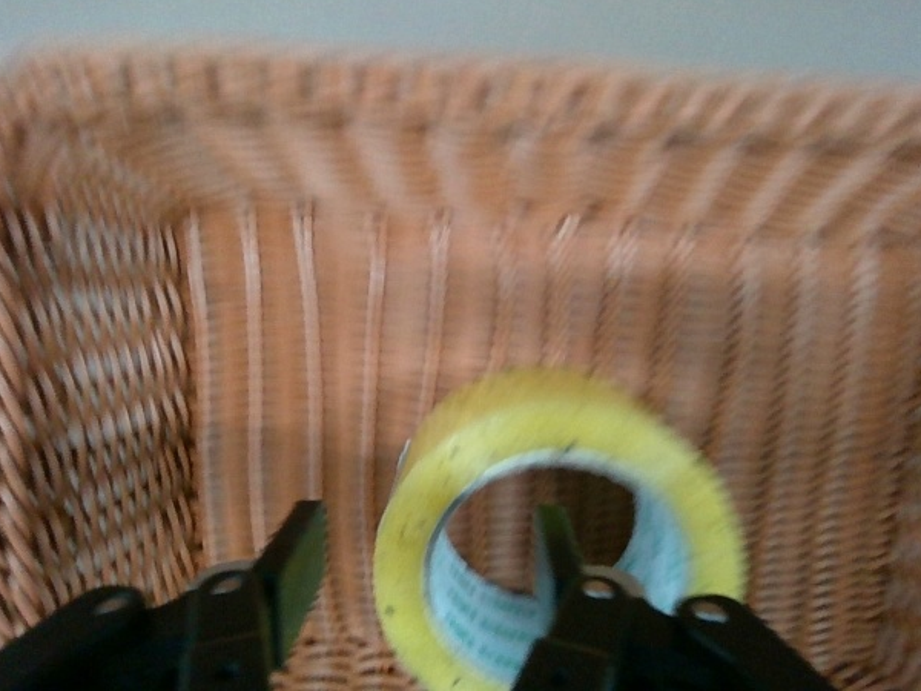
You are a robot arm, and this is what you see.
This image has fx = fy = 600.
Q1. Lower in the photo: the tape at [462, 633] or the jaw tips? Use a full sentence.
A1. In the photo, the tape at [462, 633] appears lower than the jaw tips.

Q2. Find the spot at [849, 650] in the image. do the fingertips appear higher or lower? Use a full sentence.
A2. In the image, the fingertips appear higher than the spot at [849, 650].

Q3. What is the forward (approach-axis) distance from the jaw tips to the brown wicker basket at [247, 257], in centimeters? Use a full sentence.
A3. Along the tool axis, the brown wicker basket at [247, 257] sits beyond the tool tip by 5.6 centimeters.

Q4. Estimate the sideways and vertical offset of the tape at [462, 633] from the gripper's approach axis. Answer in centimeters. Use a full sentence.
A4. To center the tape at [462, 633] on the tool axis, the gripper moves 0.9 centimeters to the right and 4.0 centimeters down.

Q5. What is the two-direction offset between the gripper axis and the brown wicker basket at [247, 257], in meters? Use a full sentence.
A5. To center the brown wicker basket at [247, 257] on the tool axis, the gripper moves 0.068 meters to the left and 0.083 meters up.

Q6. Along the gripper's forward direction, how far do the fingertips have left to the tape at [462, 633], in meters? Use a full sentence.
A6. The approach-axis offset between the TCP and the tape at [462, 633] is 0.027 meters.

